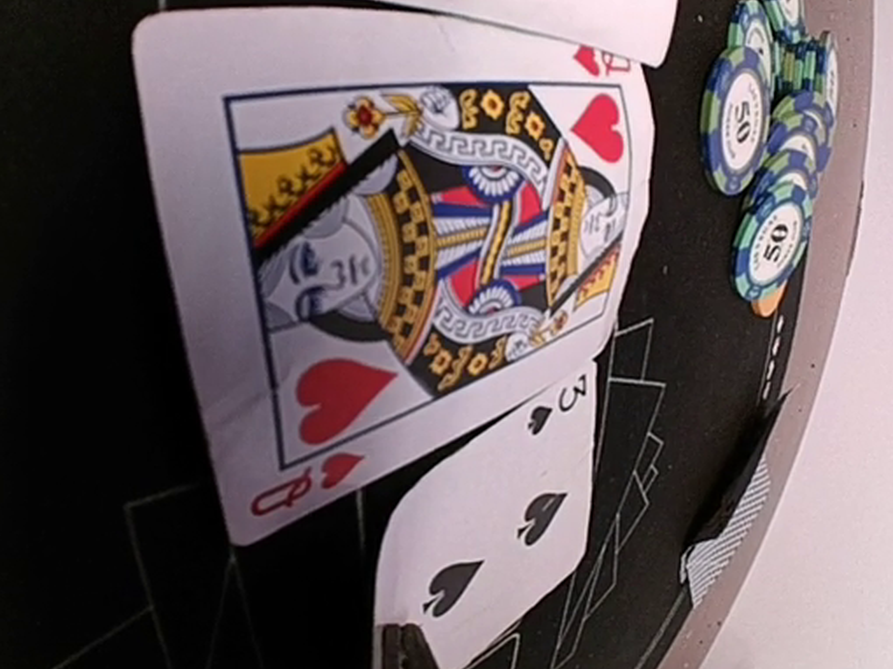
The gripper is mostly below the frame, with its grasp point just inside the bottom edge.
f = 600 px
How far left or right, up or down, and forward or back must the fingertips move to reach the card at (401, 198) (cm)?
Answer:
Estimate: 0.2 centimeters right, 7.4 centimeters up and 0.5 centimeters forward.
